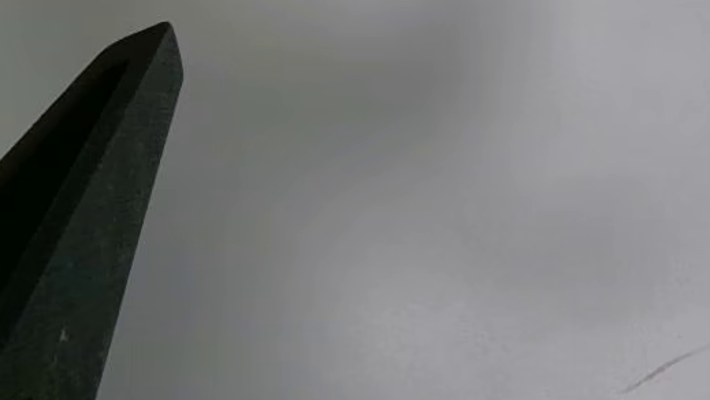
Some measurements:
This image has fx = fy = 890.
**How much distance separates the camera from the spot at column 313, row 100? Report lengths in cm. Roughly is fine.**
25 centimetres.

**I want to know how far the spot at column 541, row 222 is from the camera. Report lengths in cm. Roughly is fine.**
25 centimetres.

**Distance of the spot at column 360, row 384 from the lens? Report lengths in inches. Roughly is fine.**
10 inches.

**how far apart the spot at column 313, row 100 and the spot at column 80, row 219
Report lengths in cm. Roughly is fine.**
17 centimetres.

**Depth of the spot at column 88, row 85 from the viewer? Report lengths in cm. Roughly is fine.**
10 centimetres.

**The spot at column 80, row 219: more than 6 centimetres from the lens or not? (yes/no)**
Yes.

